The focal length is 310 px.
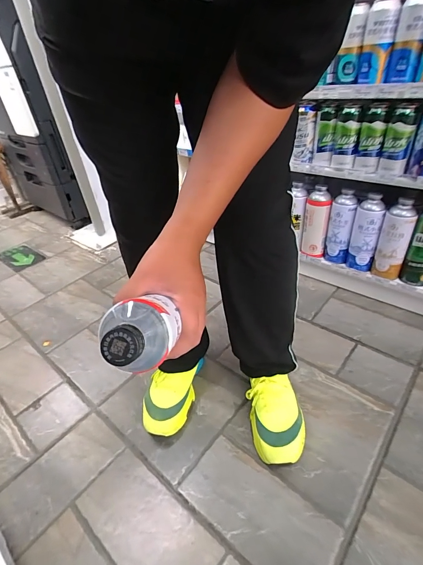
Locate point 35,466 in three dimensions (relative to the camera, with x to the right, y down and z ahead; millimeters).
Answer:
(-403, 419, 700)

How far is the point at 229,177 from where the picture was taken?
0.375 m

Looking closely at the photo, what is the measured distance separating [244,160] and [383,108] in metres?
0.643

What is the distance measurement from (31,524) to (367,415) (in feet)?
2.413

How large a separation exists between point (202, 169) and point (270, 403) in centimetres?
51.7

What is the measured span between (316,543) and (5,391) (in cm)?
85.5

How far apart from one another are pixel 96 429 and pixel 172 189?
602 millimetres

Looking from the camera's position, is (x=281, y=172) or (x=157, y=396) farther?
(x=157, y=396)

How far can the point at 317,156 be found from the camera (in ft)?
3.084

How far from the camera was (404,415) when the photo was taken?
73.4cm

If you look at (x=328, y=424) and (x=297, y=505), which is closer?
(x=297, y=505)

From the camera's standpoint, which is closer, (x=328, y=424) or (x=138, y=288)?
(x=138, y=288)

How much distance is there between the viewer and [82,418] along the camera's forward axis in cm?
78.1

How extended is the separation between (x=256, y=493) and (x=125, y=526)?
0.857ft

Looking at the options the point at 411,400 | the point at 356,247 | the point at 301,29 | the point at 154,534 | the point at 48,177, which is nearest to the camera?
the point at 301,29

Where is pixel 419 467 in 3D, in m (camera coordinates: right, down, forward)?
(0.408, 0.362, 0.598)

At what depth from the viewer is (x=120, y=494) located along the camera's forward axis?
2.069 ft

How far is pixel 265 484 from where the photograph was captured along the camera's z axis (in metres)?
0.616

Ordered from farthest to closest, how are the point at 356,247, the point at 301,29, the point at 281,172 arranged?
the point at 356,247
the point at 281,172
the point at 301,29

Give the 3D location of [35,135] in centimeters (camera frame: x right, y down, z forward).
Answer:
(-83.4, -70.0, 145.5)

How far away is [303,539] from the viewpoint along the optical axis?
0.543 meters

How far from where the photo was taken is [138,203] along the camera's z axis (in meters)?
0.557

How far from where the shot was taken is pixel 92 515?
610 mm
